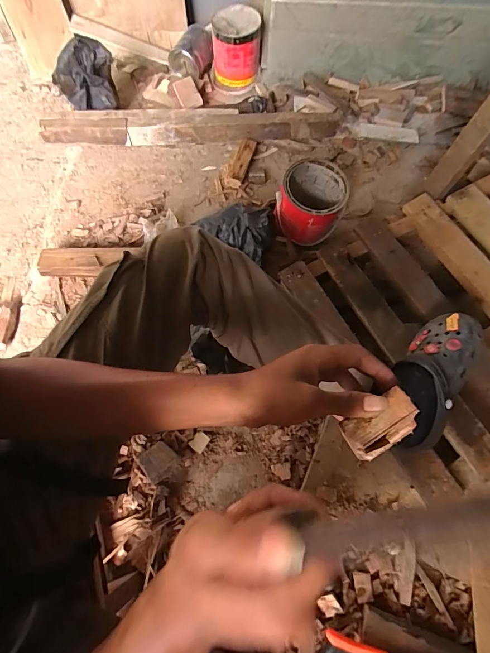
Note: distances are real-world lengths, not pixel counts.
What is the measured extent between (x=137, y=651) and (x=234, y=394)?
0.172 metres

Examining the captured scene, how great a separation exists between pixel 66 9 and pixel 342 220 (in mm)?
1121

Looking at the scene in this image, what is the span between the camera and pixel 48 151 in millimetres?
1112

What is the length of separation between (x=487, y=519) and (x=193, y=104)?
1284 millimetres

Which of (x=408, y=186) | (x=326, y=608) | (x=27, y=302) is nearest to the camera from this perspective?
(x=326, y=608)

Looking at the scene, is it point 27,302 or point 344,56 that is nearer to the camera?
point 27,302

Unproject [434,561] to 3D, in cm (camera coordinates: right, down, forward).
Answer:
(33.3, 41.3, 63.9)

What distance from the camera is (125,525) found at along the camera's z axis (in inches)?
26.26

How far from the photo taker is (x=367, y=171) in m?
1.072

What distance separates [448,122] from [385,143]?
212 millimetres

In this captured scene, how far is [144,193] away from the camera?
1.013 m

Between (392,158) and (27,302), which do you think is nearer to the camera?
(27,302)

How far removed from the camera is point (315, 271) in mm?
826

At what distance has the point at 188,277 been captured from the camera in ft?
1.510

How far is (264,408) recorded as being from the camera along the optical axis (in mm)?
306

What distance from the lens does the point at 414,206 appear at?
0.798 m

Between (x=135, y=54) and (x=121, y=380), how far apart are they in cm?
133.4

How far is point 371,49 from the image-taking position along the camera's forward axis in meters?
1.190

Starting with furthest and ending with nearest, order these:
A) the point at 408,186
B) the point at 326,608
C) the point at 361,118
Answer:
the point at 361,118 > the point at 408,186 > the point at 326,608

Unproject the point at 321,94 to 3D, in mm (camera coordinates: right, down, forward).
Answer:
(251, -760, 1188)

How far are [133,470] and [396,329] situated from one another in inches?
23.19

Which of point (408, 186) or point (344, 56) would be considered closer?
point (408, 186)

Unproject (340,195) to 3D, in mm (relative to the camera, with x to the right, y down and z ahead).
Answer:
(234, -321, 888)
